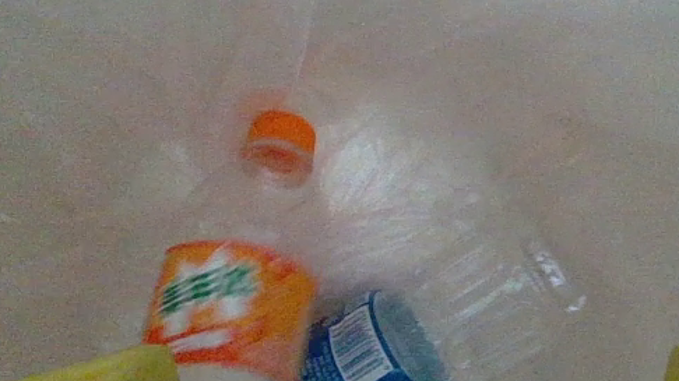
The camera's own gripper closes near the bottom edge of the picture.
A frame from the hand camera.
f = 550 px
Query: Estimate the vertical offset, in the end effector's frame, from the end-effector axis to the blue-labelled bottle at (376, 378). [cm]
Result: down: 8.9 cm
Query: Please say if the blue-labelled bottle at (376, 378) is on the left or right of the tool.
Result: left
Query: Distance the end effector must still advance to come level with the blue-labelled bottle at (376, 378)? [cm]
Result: approx. 8.0 cm
